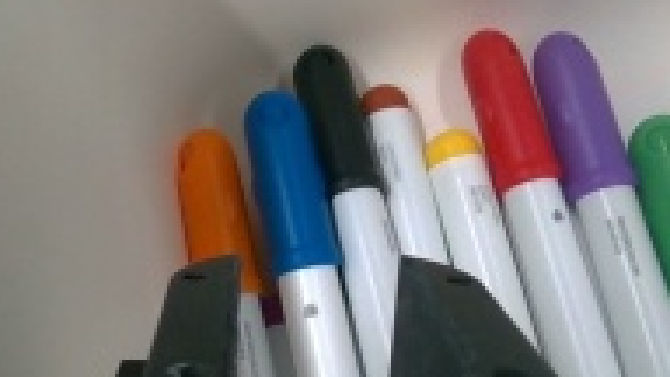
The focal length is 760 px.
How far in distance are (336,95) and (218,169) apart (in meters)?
0.038

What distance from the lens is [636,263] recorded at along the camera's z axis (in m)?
0.184

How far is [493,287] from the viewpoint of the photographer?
0.609ft

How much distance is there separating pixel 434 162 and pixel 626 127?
0.168 feet

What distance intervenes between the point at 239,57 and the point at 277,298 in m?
0.062

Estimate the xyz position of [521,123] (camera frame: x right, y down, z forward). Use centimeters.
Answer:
(4.6, -1.5, 19.8)

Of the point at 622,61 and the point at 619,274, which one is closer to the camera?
the point at 619,274

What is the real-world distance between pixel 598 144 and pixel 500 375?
13.1 centimetres

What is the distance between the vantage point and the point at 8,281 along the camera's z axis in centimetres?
9.2

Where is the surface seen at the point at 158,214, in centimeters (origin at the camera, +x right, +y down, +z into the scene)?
(-3.7, 0.6, 15.7)

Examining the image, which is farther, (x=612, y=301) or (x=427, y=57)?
(x=427, y=57)

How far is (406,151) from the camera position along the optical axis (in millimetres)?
202

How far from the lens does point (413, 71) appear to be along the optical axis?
217mm

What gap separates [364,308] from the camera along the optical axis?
18.0 cm

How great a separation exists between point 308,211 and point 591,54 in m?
0.086

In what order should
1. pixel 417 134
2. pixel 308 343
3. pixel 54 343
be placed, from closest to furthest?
pixel 54 343
pixel 308 343
pixel 417 134

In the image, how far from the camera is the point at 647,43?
21.3 cm

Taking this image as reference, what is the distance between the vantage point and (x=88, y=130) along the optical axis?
127 millimetres

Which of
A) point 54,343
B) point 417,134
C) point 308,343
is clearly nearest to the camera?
point 54,343

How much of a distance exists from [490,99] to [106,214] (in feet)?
0.365

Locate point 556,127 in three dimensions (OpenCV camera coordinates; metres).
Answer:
(0.054, -0.015, 0.200)

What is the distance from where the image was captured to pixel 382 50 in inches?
8.44

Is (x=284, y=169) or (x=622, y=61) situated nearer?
(x=284, y=169)
